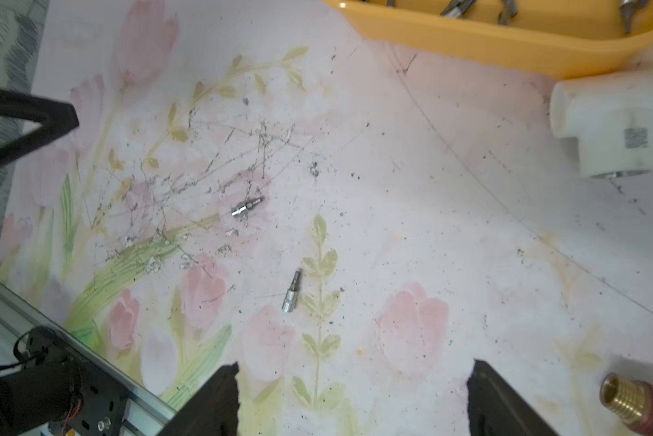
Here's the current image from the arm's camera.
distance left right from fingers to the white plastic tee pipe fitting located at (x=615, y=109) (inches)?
right 5.9 in

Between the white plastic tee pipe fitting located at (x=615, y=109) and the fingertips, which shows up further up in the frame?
the white plastic tee pipe fitting located at (x=615, y=109)

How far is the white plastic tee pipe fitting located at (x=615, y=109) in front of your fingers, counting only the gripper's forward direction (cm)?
approximately 11.8 cm

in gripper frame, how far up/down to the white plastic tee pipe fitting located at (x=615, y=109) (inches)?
up 2.1 in

